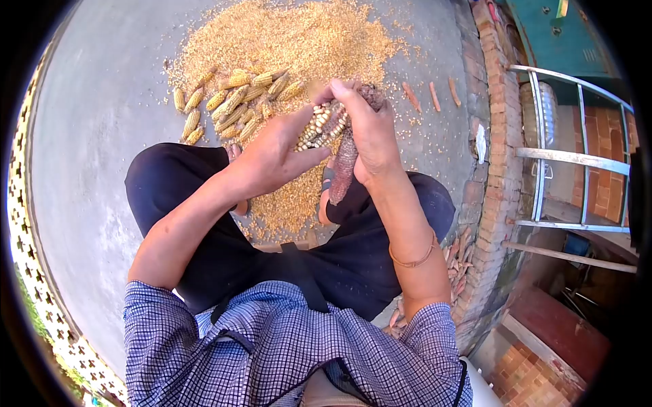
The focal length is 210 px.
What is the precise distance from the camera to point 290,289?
342 mm

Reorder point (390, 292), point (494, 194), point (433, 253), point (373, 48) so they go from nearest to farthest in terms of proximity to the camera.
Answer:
point (433, 253) < point (390, 292) < point (373, 48) < point (494, 194)

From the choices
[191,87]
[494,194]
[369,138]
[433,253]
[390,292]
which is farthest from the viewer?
[494,194]

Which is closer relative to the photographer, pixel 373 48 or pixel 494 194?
pixel 373 48

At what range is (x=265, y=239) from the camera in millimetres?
747

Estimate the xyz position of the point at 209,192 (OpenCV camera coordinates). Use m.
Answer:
(-0.122, -0.010, 0.194)

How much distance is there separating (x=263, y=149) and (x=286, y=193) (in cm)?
52.7

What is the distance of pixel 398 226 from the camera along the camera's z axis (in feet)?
0.819

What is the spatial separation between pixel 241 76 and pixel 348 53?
1.236 ft

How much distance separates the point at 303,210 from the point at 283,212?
0.237 ft

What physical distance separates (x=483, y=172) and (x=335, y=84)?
1035 mm

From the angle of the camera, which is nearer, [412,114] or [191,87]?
[191,87]

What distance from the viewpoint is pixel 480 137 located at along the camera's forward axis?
2.613ft

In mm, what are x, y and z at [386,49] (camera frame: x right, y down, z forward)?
(241, -610, 654)

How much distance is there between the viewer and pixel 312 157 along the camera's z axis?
8.96 inches

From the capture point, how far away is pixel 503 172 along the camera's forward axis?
0.748 meters

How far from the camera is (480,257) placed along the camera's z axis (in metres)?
0.863

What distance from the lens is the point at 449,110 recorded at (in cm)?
74.3

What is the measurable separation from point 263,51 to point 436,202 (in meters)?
0.726

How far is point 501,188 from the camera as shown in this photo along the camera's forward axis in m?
0.763

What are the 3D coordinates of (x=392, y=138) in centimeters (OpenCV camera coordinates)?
(6.6, -6.4, 19.9)

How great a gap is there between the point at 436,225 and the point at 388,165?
0.160 metres

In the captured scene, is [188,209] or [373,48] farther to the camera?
[373,48]
